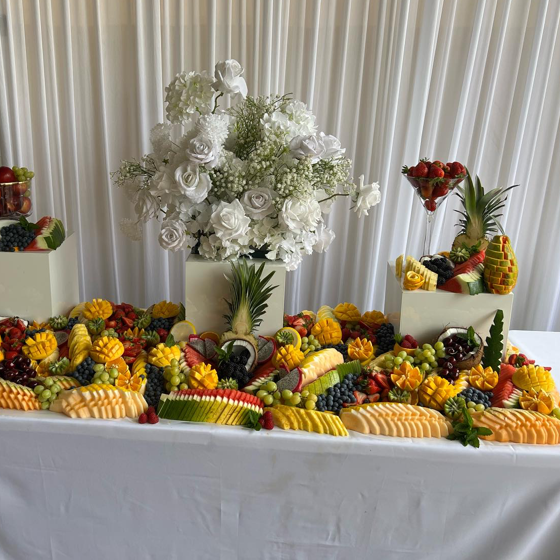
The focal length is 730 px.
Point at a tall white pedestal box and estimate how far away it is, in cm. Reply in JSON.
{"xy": [440, 310], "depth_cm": 211.8}
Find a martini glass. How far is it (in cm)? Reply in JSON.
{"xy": [432, 199], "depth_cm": 211.5}
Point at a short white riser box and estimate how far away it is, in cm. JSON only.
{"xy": [17, 282], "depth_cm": 227.4}
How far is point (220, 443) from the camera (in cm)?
184.5
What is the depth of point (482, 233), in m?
2.25
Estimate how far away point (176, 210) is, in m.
2.10
